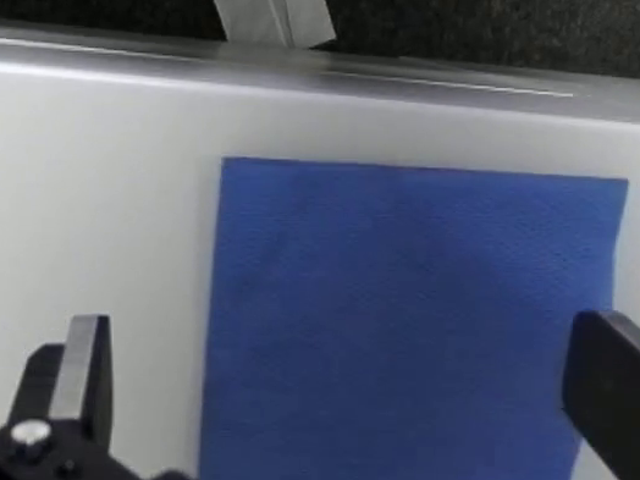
Estimate, in the real 3D scene, the distance from the spot at pixel (491, 11) to the spot at pixel (299, 348). I need it in centimetres.
My estimate is 102.9 centimeters.
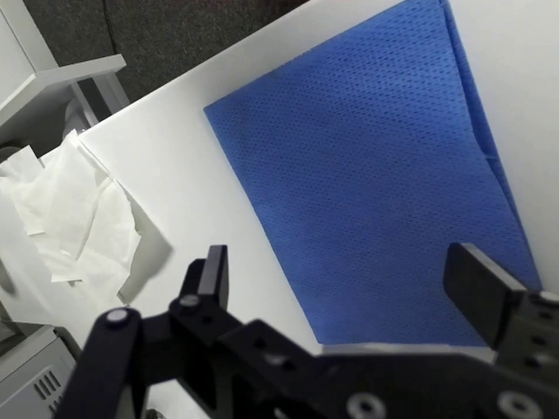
Estimate, in the real 3D scene, the distance from the blue mat at (356, 174) to the spot at pixel (180, 62). I need it in centimetres.
My estimate is 133.6 centimeters.
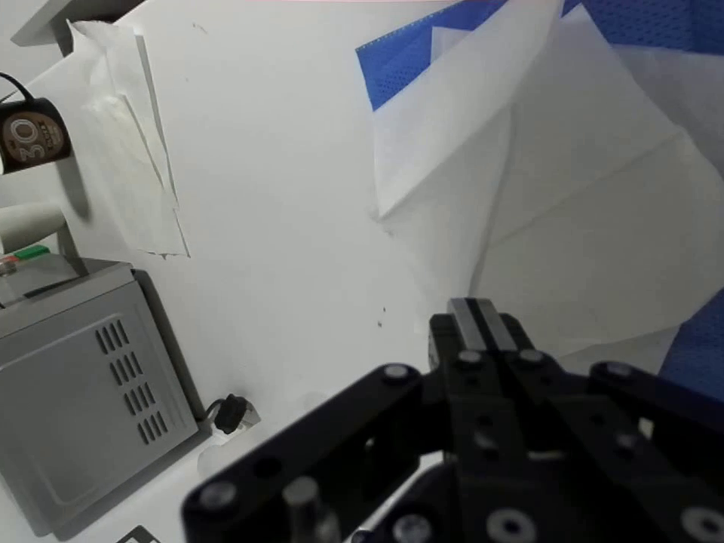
Estimate, in the real 3D scene, the distance from the white napkin at (590, 233) to the spot at pixel (346, 166). I need it in centimetres.
My estimate is 19.3 centimeters.
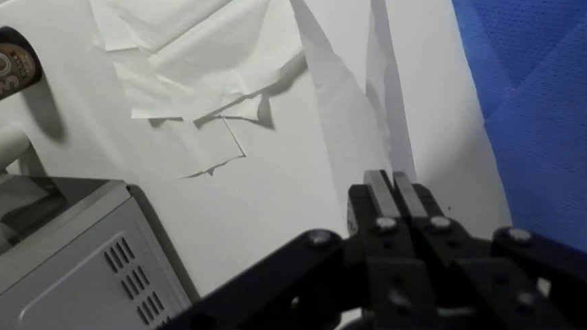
Estimate, in the real 3D scene, the distance from the spot at pixel (424, 82) to the spot at pixel (346, 250). I need it in centimetres.
My estimate is 26.4 centimeters.
